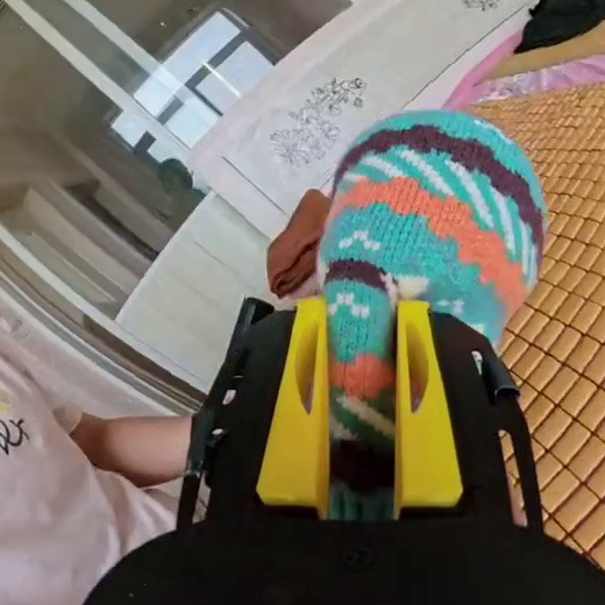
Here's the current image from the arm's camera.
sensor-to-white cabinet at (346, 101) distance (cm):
104.8
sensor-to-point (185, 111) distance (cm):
114.7
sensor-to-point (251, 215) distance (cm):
117.7
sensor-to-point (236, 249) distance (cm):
136.5
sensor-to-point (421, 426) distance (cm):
6.9
